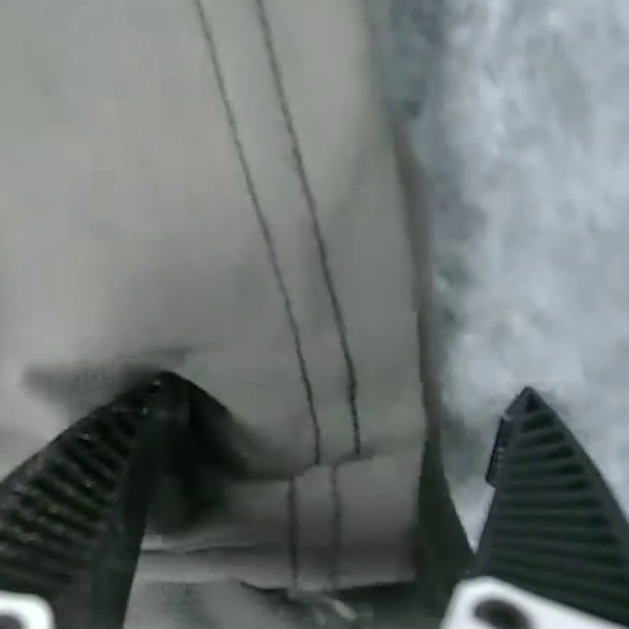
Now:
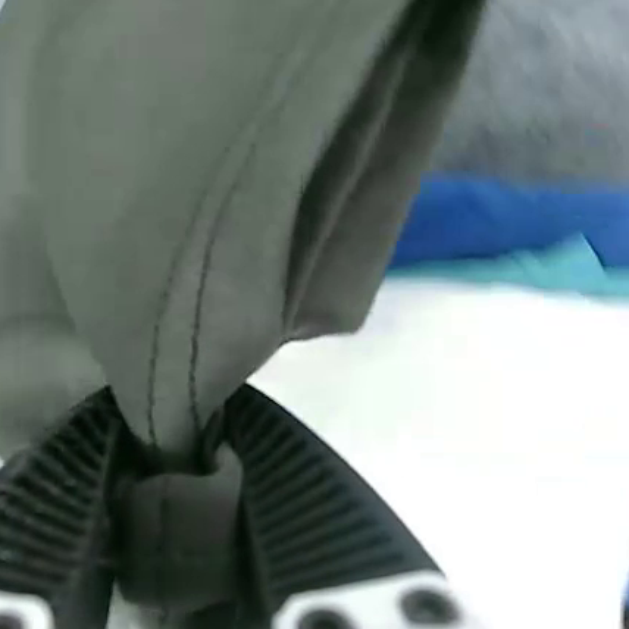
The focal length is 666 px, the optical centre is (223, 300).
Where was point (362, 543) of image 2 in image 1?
on the gripper
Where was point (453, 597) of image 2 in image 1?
on the gripper
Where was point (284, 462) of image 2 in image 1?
on the gripper
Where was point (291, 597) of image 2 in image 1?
on the gripper
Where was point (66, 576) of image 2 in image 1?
on the gripper
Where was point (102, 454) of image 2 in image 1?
on the gripper
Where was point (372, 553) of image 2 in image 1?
on the gripper
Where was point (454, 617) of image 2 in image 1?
on the gripper
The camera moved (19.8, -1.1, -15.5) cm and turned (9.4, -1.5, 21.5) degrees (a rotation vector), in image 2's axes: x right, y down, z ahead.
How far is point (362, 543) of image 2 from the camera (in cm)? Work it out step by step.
Match in image 1: it moves with the camera, so can't triangulate
Depth by eye: about 8.8 cm
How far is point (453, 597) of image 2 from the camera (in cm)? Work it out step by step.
Match in image 1: it moves with the camera, so can't triangulate
Depth by eye: about 7.7 cm
